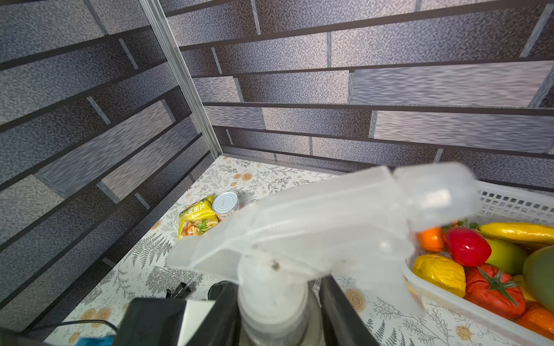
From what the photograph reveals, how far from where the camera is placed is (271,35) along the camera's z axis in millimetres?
502

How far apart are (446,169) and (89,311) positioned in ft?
2.347

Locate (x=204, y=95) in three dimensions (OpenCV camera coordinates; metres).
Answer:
(-0.281, -0.277, 0.722)

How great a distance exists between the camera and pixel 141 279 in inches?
19.56

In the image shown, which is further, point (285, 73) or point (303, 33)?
point (285, 73)

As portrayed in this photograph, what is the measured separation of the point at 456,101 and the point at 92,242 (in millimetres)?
969

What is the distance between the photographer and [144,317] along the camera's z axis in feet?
0.291

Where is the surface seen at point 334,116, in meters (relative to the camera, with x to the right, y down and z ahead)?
(0.163, -0.158, 0.571)

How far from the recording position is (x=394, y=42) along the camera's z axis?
0.416 m

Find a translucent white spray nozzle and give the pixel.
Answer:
(315, 228)

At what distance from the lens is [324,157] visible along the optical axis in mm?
674

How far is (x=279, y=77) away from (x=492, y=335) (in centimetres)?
66.7

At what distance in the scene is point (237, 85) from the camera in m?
0.639

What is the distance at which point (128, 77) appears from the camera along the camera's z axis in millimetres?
549

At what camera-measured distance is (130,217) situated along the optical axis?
609 mm

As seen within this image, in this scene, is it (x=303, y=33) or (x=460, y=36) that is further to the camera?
(x=303, y=33)

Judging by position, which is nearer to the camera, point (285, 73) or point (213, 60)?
point (285, 73)

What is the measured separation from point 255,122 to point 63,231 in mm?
586
